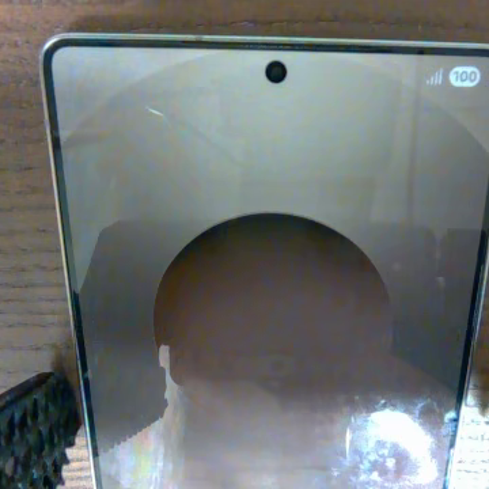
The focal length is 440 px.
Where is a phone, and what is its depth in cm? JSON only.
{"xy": [276, 165], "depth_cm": 7.8}
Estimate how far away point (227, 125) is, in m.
0.076
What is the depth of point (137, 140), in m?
0.076
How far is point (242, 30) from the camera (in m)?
0.078
